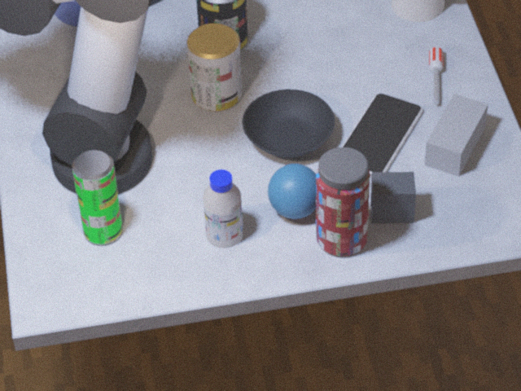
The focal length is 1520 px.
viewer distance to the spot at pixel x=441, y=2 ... 2.31 m.
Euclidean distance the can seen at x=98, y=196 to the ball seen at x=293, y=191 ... 0.26 m.
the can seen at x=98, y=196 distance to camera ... 1.95 m.
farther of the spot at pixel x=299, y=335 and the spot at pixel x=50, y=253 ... The spot at pixel x=299, y=335.
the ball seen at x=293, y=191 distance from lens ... 1.99 m.
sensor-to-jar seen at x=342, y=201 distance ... 1.91 m.
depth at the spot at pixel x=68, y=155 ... 2.05 m.
